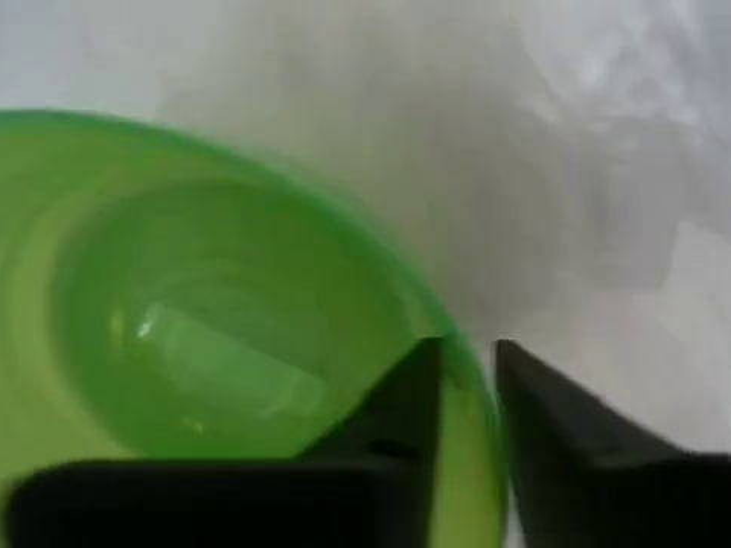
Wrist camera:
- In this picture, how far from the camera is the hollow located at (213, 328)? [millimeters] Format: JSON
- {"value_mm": 129}
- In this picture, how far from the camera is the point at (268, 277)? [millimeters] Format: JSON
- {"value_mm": 123}
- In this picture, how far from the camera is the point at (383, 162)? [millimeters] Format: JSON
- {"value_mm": 113}
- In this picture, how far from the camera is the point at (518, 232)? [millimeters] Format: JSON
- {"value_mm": 113}
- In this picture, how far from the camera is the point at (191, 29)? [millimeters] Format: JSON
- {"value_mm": 110}
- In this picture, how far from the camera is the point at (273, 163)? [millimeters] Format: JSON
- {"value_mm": 116}
